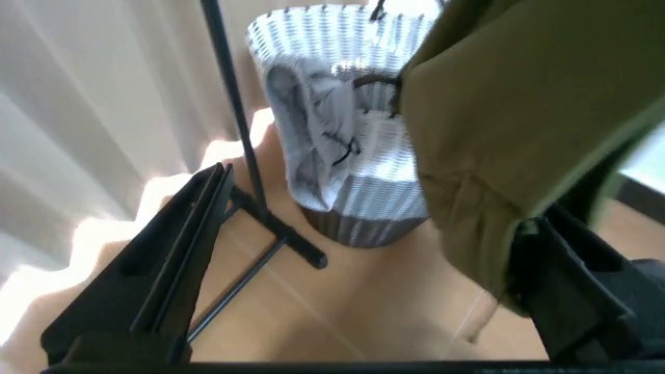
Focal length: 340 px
In camera coordinates, the point at [402, 261] has a depth of 853 millimeters.
The segment joining the point at [96, 117] and the point at [327, 255] has a length of 601 millimeters.
Going straight from the point at [232, 344] to the point at [402, 261] covers 441 millimeters.
For the point at [96, 117] versus the point at [382, 129], the deeper object is the point at [96, 117].
